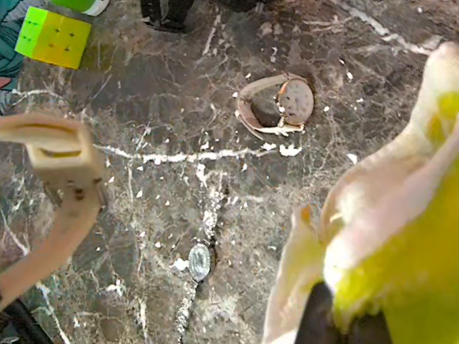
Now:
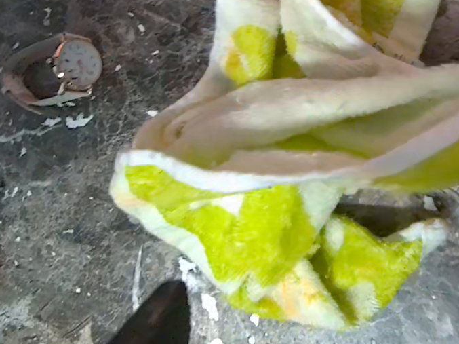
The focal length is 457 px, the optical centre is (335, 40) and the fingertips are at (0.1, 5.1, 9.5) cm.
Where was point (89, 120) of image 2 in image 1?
[298, 151]
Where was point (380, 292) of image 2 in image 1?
out of view
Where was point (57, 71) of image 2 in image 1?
[280, 106]
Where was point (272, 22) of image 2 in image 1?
out of view
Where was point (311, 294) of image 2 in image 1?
out of view
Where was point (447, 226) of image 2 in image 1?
out of view
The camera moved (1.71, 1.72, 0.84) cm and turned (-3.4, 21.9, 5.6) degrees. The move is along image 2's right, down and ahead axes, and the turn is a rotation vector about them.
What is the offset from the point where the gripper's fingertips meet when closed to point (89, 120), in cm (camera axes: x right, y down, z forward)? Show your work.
Same point in image 1: (298, 151)
Lens distortion: small
With the camera's turn undone = (298, 151) rotated by (3.4, -21.9, -5.6) degrees = (120, 145)
Parallax in x = 120 − 89 = 31 px
Pixels from centre = 120 − 335 = -215 px
Depth = (focal length × move right − pixels from centre × move ahead) / parallax = (457 × 1.71 − (-215) × 0.84) / 31 = (781.47 − (-180.6)) / 31 = 962.07 / 31 = 31.0 cm
Right of the camera ≈ -16.7 cm
Down from the camera ≈ 5.1 cm
From the fingertips = (right, down, depth) − fingertips = (-16.7, 5.1, 31.0) − (0.1, 5.1, 9.5) = (-16.8, 0.0, 21.5) cm
Is that point where the fingertips would close? no
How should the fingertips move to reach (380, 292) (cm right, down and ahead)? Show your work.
Same point in image 1: out of view, so can't triangulate
Depth ≈ 22.7 cm
Right of the camera ≈ 2.2 cm
Down from the camera ≈ 11.7 cm
From the fingertips = (right, down, depth) − fingertips = (2.2, 11.7, 22.7) − (0.1, 5.1, 9.5) = (2.1, 6.6, 13.2) cm
Is that point where the fingertips would close? no
